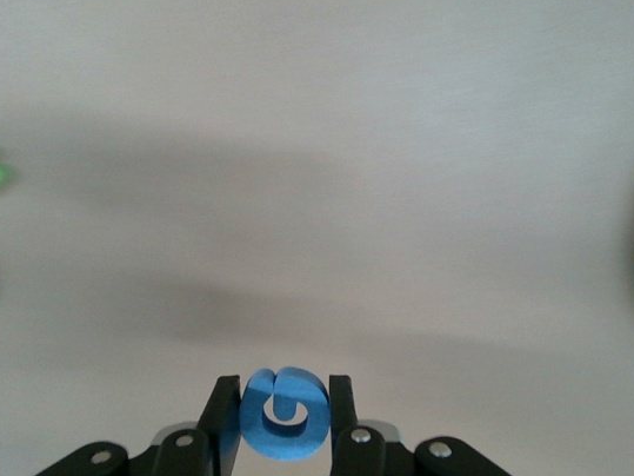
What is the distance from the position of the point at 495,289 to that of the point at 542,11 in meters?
0.142

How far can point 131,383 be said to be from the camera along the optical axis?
0.852 feet

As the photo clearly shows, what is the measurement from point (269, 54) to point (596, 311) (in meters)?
0.225

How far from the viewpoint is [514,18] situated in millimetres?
219

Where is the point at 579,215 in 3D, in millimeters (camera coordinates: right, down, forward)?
(140, -12, 242)

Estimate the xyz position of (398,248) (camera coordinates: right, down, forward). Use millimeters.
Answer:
(43, 5, 244)

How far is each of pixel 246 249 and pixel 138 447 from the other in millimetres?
140

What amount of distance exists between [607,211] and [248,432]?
0.214 m

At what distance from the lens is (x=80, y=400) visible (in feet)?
0.858

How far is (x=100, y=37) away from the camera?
0.710ft

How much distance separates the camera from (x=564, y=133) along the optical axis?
232 mm

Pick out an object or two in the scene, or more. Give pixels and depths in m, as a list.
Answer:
- blue letter (282, 415): 0.151 m

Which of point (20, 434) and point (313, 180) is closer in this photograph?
point (313, 180)

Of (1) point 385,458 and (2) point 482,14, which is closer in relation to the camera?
(1) point 385,458

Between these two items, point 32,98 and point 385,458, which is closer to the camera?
point 385,458

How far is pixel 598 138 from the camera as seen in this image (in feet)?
0.764

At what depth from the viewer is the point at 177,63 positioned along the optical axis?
0.722 ft

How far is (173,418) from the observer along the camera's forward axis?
10.45 inches
